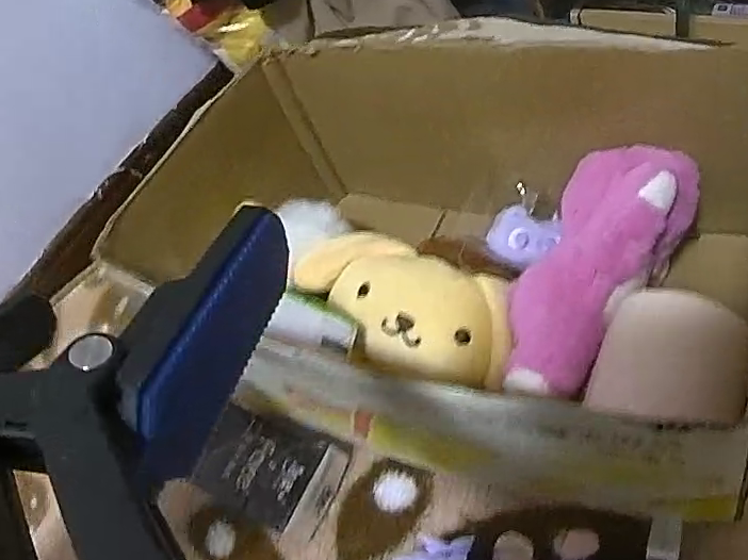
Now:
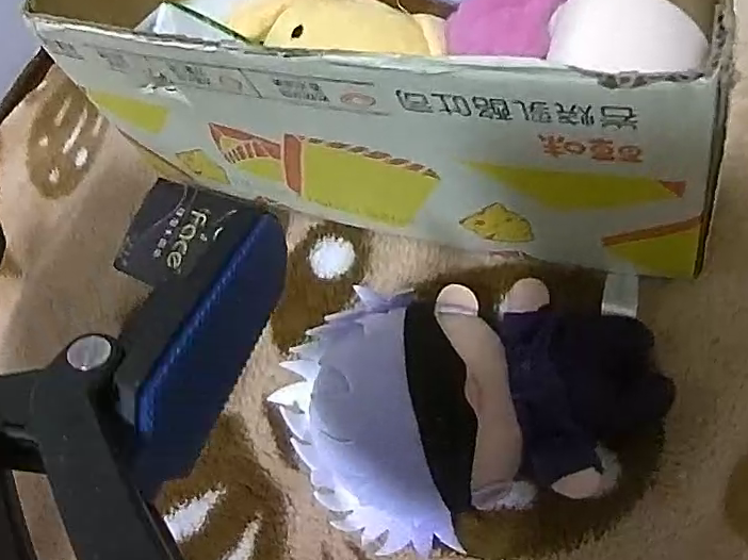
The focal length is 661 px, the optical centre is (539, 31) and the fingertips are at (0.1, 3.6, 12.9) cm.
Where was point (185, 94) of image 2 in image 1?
[260, 362]
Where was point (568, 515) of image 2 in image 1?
out of view
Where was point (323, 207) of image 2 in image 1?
[387, 450]
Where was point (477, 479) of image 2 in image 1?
out of view
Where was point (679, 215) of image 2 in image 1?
[718, 492]
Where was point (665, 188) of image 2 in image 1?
[706, 480]
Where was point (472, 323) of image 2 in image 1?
out of view
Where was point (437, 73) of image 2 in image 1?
[501, 408]
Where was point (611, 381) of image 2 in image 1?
out of view
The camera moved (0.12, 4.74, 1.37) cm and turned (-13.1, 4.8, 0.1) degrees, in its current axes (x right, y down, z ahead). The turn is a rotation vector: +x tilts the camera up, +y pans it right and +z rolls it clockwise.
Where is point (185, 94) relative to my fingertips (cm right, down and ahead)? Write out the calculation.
In image 1: (260, 362)
Lens distortion: too large to triangulate
Estimated depth ≈ 18.5 cm
Right of the camera ≈ -11.1 cm
Down from the camera ≈ 2.0 cm
From the fingertips = (right, down, depth) - fingertips = (-11.1, 2.0, 18.5) - (0.1, 3.6, 12.9) = (-11.2, -1.6, 5.6) cm
Would the fingertips close on that exact spot? no
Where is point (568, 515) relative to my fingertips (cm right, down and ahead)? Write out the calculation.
In image 1: out of view, so can't triangulate
Estimated depth ≈ 16.5 cm
Right of the camera ≈ 0.9 cm
Down from the camera ≈ 15.1 cm
From the fingertips = (right, down, depth) - fingertips = (0.9, 15.1, 16.5) - (0.1, 3.6, 12.9) = (0.8, 11.5, 3.6) cm
Would the fingertips close on that exact spot? no
